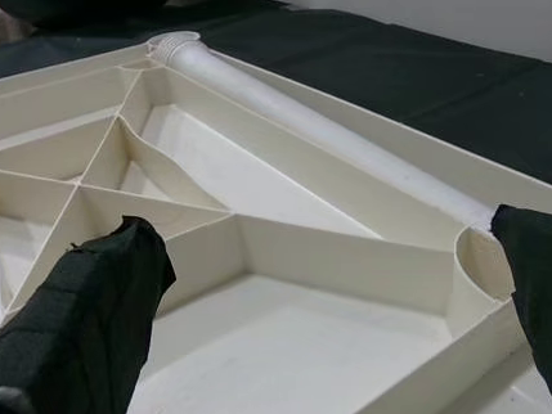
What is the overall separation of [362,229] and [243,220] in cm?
6.5

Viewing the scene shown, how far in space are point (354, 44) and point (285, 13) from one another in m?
0.186

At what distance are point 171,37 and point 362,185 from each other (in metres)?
0.278

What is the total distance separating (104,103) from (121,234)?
38.3 centimetres

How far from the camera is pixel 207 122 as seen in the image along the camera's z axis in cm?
39.1

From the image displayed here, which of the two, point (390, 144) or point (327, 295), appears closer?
point (327, 295)

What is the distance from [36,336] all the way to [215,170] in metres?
0.270

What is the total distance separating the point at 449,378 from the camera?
6.35 inches

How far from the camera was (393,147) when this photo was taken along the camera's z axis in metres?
0.283

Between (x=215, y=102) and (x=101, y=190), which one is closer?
(x=101, y=190)

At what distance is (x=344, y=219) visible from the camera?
277 mm

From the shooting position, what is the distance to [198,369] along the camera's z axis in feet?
0.673

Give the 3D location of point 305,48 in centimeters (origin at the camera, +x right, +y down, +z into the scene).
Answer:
(3.1, -16.7, 54.1)

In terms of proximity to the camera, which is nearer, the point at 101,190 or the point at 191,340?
the point at 191,340

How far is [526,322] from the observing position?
90 mm

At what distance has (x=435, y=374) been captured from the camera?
0.156 m

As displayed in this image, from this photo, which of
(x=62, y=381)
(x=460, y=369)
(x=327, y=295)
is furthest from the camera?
(x=327, y=295)

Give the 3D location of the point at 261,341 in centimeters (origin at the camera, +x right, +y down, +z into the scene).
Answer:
(-0.6, 5.4, 21.3)

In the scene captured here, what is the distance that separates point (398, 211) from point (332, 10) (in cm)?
49.9

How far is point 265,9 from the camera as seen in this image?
0.710 meters

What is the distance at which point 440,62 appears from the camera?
47.4cm

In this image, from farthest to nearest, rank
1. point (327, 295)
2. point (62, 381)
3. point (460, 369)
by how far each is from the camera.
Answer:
point (327, 295) → point (460, 369) → point (62, 381)

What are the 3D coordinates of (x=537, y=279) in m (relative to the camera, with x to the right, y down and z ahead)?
(0.043, 0.012, 0.085)
